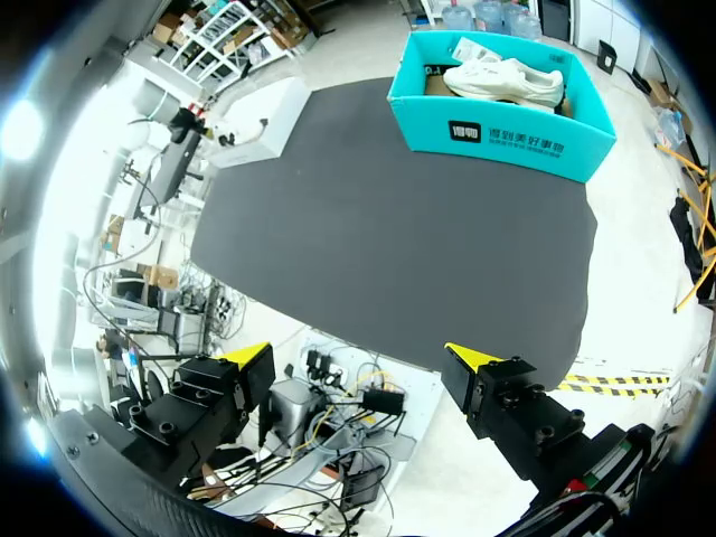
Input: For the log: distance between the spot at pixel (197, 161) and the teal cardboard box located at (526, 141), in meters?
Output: 3.667 m
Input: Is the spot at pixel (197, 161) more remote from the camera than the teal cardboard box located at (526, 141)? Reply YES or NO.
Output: YES
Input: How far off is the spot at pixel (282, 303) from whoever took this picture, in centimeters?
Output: 52.7 cm
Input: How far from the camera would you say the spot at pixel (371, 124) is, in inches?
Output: 20.5 in
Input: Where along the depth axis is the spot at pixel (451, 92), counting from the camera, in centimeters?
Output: 43.8 cm
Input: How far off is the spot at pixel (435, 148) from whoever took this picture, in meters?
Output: 0.422 m
